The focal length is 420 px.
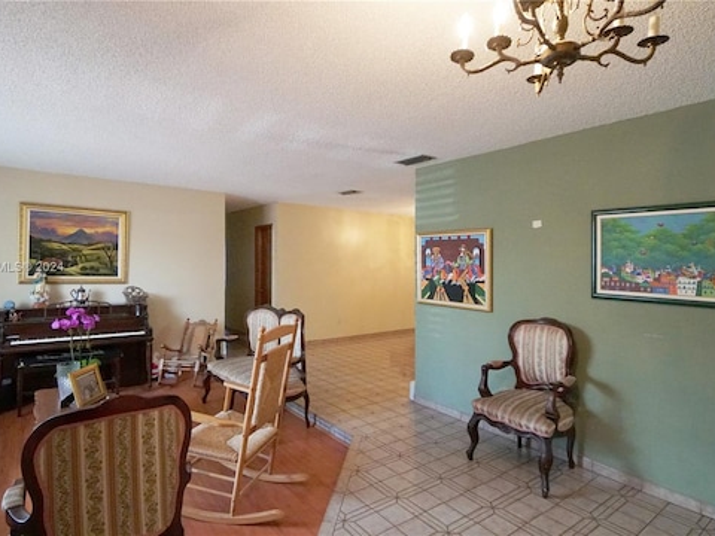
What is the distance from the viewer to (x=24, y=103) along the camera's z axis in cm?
258

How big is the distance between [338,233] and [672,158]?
5.34 metres

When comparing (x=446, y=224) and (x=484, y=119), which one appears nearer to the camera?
(x=484, y=119)

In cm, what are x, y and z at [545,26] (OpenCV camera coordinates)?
(81, -104, 182)

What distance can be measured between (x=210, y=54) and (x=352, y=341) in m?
5.96

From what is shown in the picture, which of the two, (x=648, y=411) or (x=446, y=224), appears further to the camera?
(x=446, y=224)

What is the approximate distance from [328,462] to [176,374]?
9.14ft

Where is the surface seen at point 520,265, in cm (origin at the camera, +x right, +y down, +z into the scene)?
(133, -2, 346)

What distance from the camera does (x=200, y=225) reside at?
5598mm

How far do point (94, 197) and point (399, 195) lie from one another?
12.7 ft

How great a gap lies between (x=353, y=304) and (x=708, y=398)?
5.58 meters

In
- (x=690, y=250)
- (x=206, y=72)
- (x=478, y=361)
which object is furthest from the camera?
(x=478, y=361)

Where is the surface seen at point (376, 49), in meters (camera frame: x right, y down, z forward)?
(0.08, -1.01, 1.94)

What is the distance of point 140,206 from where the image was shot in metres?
5.13

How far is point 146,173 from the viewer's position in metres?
4.59

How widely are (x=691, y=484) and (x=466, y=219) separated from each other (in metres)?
2.41

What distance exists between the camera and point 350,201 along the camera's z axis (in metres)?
6.61

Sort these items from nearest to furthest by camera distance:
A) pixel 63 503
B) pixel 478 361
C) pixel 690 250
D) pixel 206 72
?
pixel 63 503, pixel 206 72, pixel 690 250, pixel 478 361

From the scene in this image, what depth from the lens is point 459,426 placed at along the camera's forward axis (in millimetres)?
3694

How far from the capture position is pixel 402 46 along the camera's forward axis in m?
1.92

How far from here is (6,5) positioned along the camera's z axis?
1595 millimetres

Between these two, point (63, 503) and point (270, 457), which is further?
point (270, 457)

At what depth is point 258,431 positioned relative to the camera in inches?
101
